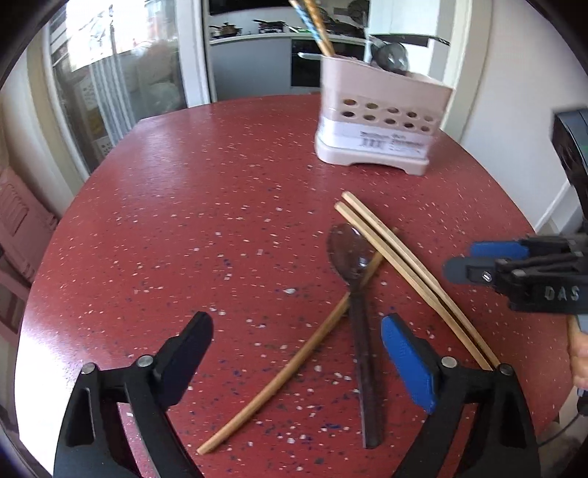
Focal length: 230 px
lens-to-dark spoon at pixel column 358, row 313 distance:
144 mm
the single wooden chopstick at pixel column 279, row 374 distance from the red speckled table at pixel column 183, row 205:
187 mm
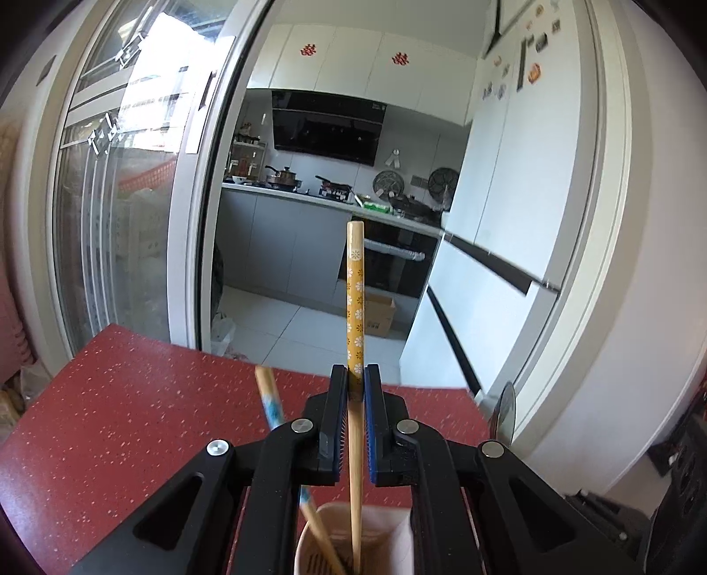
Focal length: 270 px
lens-to-yellow flowered chopstick at pixel column 355, row 300 distance:
121 mm
the point at column 131, row 227 distance from the point at column 179, row 426:
439 mm
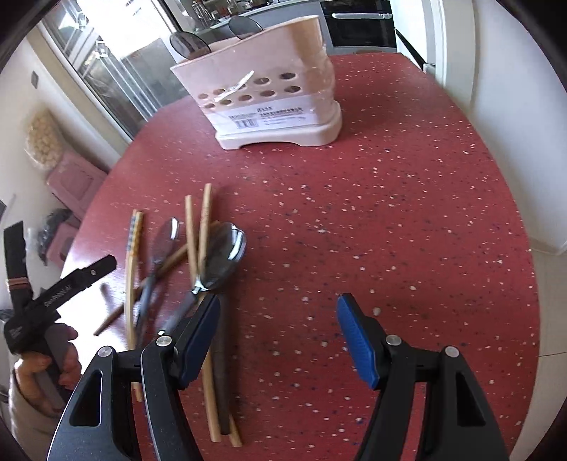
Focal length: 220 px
lens-to-pink utensil holder at pixel column 269, row 85 distance:
173 mm
the point at column 417, row 396 distance from the pink utensil holder at pixel column 269, row 85:
288 mm
